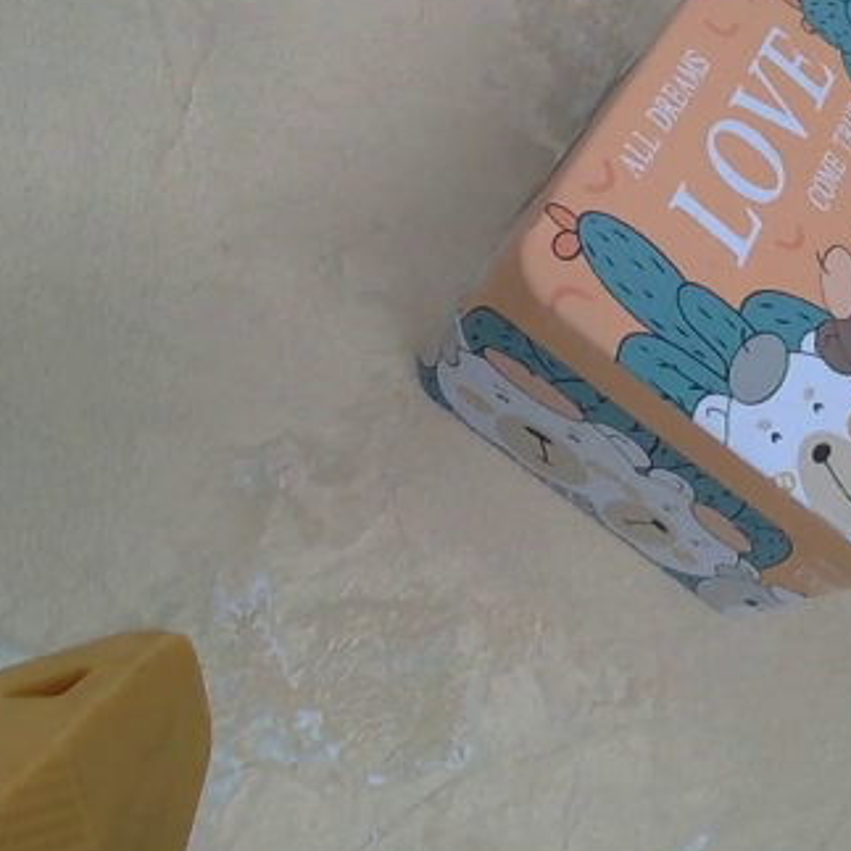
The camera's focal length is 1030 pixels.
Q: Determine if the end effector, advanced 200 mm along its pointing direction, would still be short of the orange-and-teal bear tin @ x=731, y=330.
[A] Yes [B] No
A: [B] No
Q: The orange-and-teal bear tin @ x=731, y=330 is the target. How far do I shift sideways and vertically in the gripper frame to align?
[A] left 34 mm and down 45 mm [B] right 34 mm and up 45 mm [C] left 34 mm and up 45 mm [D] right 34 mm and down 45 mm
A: [D] right 34 mm and down 45 mm
